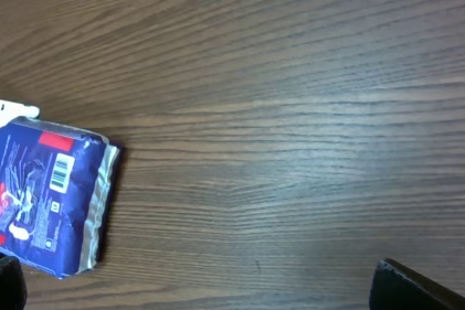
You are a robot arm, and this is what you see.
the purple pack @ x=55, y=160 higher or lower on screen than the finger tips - Higher.
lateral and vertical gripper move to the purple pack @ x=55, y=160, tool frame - Left 126 millimetres, down 73 millimetres.
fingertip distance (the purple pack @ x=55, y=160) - 258 millimetres.
